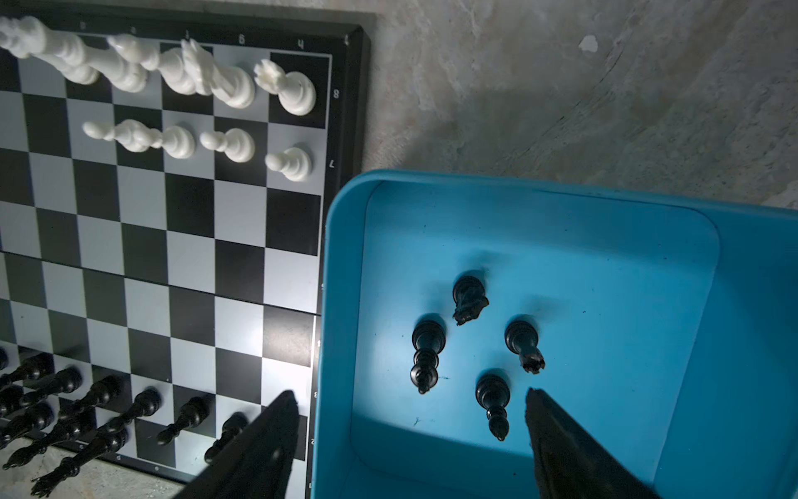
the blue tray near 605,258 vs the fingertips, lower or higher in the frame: higher
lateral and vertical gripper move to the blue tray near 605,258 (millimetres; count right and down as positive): (105, -15)
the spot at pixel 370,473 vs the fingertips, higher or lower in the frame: lower
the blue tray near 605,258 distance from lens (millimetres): 148
